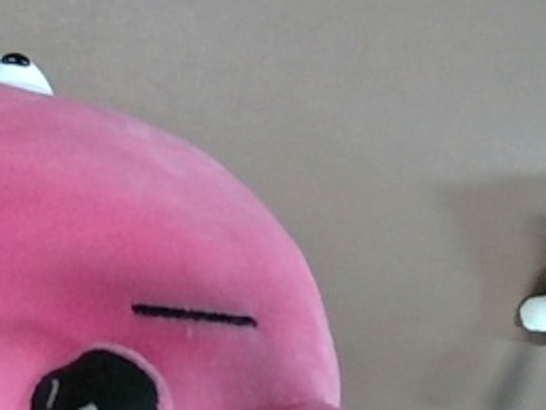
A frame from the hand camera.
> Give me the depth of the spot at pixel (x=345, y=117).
759 mm
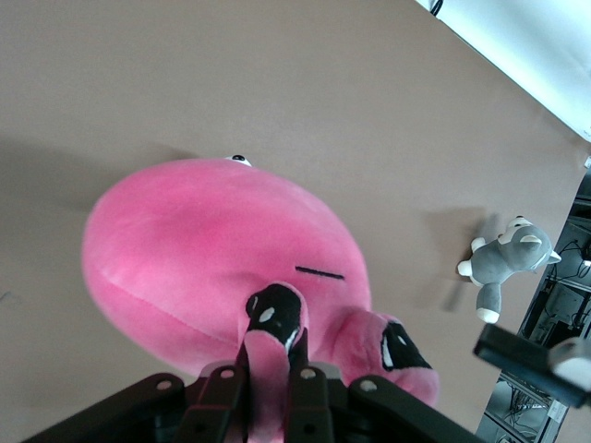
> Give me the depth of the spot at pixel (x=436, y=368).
996 mm
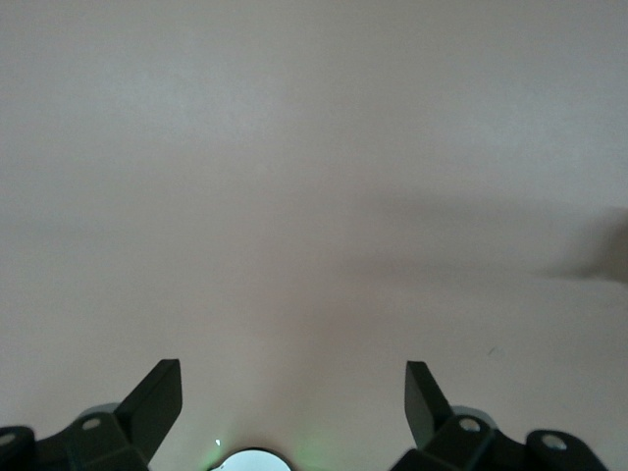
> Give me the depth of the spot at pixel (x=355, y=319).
643 mm
